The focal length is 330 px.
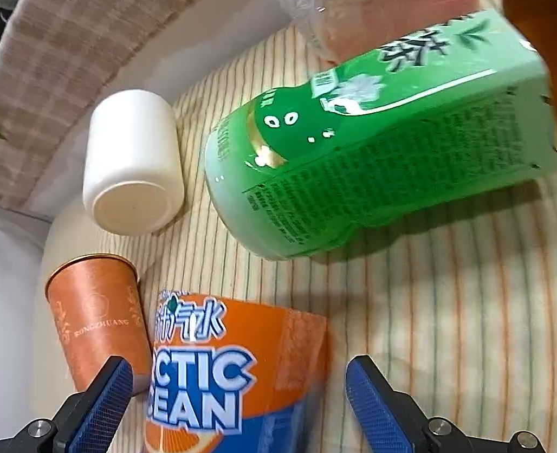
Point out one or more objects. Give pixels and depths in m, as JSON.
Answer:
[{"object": "green tea bottle", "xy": [376, 138], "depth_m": 0.086}]

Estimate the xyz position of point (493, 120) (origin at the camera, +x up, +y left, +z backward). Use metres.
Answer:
(0.030, -0.058, -0.073)

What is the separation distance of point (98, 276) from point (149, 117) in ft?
0.378

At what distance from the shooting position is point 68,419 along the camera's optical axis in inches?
2.53

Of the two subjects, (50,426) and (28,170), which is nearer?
(50,426)

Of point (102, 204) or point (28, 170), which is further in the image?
point (28, 170)

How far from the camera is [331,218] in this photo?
0.105m

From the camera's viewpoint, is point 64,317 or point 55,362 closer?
point 64,317

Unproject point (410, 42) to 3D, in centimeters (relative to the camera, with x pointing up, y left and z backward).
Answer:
(5.7, -4.1, -8.5)

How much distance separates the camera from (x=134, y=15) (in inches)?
8.66

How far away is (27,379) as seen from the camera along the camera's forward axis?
416 millimetres

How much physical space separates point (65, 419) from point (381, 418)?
0.290 ft

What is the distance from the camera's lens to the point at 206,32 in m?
0.249

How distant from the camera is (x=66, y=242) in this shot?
0.398m

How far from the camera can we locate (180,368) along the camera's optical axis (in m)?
0.088

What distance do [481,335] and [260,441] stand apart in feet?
0.270

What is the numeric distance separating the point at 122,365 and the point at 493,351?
12.8 cm

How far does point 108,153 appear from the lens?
0.624 feet
